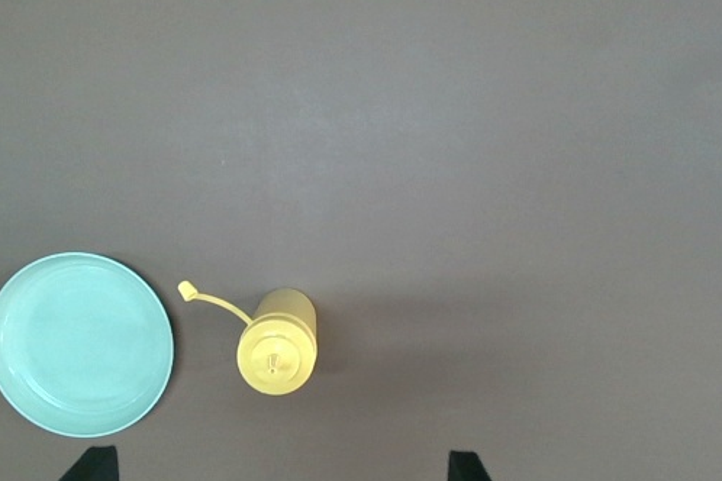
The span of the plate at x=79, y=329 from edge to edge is 20 centimetres.
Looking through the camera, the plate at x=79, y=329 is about 60 centimetres away.
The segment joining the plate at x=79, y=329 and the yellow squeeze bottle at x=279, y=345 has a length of 28 centimetres.
